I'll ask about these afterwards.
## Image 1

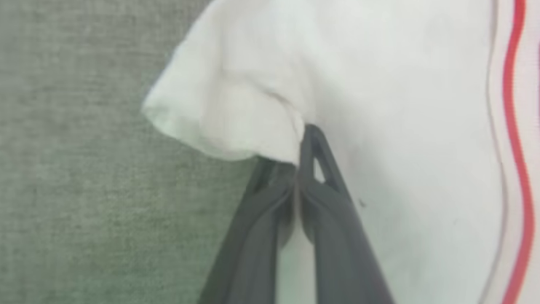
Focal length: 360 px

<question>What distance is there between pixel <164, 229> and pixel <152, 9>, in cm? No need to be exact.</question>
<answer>About 7 cm.</answer>
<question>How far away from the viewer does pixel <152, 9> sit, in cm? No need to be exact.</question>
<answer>About 11 cm.</answer>
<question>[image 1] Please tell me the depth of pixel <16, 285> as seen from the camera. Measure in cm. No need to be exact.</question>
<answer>About 12 cm.</answer>
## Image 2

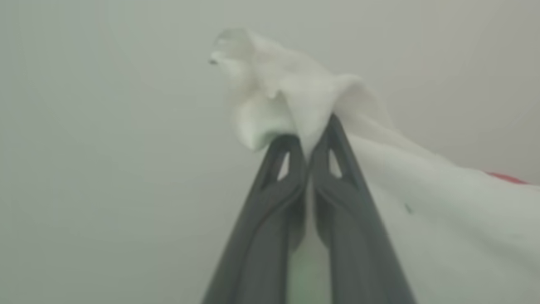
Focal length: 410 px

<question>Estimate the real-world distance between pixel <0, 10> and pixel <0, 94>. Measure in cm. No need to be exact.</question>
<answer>About 8 cm.</answer>
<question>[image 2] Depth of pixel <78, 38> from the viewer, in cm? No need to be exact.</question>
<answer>About 41 cm.</answer>
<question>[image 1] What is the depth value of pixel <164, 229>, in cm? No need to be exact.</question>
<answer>About 12 cm.</answer>
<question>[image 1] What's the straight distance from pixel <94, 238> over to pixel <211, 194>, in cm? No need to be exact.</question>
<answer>About 4 cm.</answer>
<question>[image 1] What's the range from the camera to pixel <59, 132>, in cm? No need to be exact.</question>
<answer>About 11 cm.</answer>
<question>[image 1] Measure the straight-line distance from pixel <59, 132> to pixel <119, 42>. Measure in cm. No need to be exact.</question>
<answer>About 3 cm.</answer>
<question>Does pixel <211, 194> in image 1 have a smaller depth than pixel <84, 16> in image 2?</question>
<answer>Yes.</answer>
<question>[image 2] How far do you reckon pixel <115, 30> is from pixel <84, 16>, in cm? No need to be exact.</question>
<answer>About 3 cm.</answer>
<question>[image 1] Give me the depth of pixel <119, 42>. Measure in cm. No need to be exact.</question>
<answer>About 11 cm.</answer>
